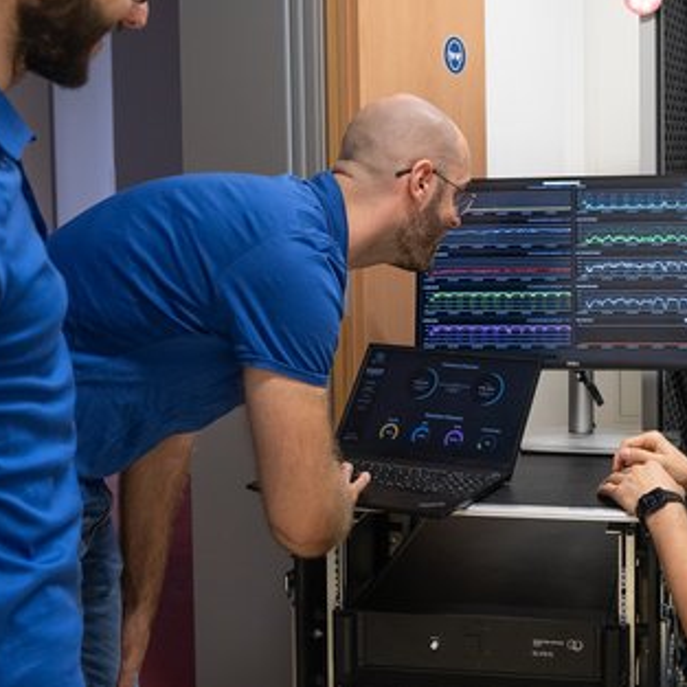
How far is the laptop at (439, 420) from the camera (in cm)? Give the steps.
Opposite edges: (337, 430), (525, 430)
Real size: about 32.7 cm
Size in the image = 525 - 337 = 188 px
Focal length: about 1210 px
Distance = focal length * real size / size in the image = 1210 * 32.7 / 188 = 210.5 cm
